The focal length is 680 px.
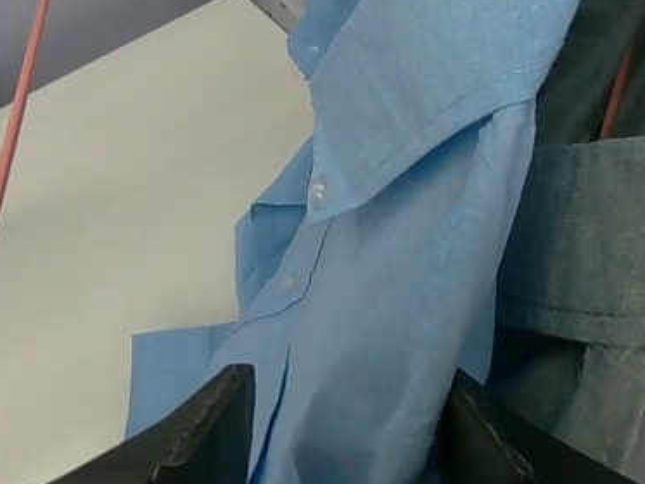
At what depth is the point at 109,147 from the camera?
0.618 m

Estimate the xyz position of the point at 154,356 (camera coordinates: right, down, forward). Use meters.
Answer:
(-0.122, 0.084, 0.492)

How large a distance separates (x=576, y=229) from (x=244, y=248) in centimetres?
42.4

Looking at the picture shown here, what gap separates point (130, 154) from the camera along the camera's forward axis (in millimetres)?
615

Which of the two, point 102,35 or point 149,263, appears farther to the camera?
point 102,35

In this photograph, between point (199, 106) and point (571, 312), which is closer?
point (571, 312)

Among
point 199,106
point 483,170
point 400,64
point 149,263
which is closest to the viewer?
point 483,170

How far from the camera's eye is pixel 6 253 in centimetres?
55.7

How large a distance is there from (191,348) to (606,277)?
0.389 metres

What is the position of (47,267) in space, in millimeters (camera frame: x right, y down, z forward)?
(-222, 21, 554)

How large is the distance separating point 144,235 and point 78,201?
6.7 cm

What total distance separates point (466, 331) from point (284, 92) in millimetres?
569

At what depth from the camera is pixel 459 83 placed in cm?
12.9

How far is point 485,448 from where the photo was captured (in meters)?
0.097

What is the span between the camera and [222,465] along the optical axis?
0.361 feet

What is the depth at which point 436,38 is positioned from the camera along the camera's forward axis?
0.440ft

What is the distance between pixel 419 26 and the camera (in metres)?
0.138

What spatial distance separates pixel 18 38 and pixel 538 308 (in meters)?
0.619

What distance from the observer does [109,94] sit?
648 millimetres

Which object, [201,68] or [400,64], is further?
[201,68]

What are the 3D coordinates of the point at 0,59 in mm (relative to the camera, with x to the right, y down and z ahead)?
(-296, -168, 645)

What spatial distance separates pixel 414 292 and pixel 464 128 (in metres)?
0.033

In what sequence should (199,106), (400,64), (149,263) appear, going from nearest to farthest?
1. (400,64)
2. (149,263)
3. (199,106)
